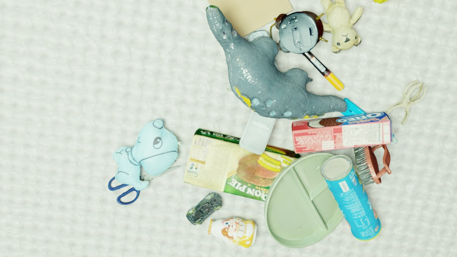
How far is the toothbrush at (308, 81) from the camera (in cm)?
84.8
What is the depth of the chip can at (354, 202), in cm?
85.2
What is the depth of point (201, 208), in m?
0.885
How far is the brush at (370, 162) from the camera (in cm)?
82.6
